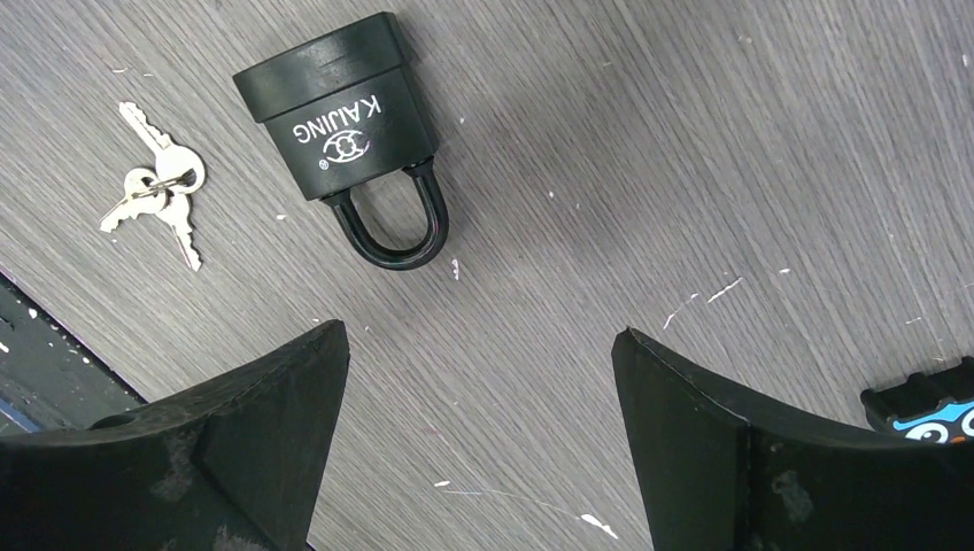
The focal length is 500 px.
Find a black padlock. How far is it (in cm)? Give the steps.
Pixel: (330, 94)
Endpoints: (311, 41), (406, 269)
Apparent size = sqrt((406 - 311)**2 + (269 - 41)**2) = 247 px
Physical size ~ 8.6 cm
Distance from the camera = focal length * physical size / apparent size = 500 * 8.6 / 247 = 17.4 cm
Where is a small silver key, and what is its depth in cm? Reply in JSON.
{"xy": [140, 178], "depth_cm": 20.1}
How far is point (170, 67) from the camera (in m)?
0.186
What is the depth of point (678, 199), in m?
0.197
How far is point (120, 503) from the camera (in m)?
0.057
